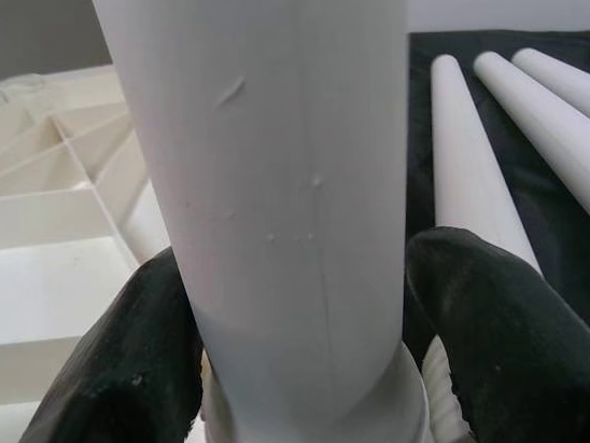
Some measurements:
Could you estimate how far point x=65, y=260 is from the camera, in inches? 9.0 in.
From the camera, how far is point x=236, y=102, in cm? 5.0 cm.
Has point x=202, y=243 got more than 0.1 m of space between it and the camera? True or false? False.
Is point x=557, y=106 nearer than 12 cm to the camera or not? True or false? False.
